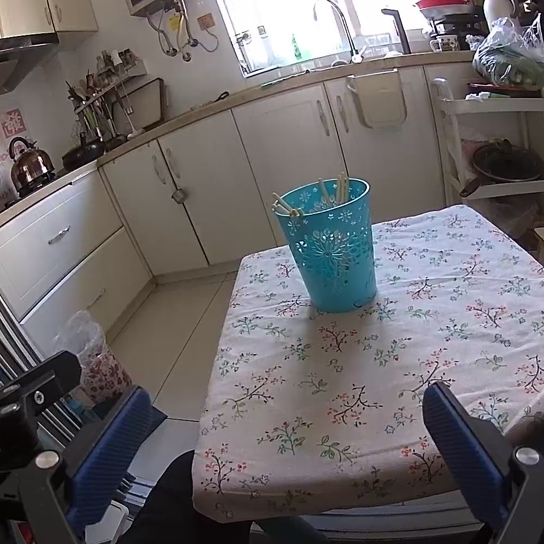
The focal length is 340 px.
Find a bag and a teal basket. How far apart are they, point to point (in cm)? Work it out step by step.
Bag: at (509, 56), depth ≈ 62.3 cm
Teal basket: at (331, 241), depth ≈ 40.6 cm
Difference across the image ≈ 86.0 cm
Depth difference = 62.3 - 40.6 = 21.7 cm
Distance = √(difference across the image² + depth difference²) = √(86.0² + 21.7²) = 88.7 cm
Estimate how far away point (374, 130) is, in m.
1.106
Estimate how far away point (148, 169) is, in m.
1.353
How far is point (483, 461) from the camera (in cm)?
6.7
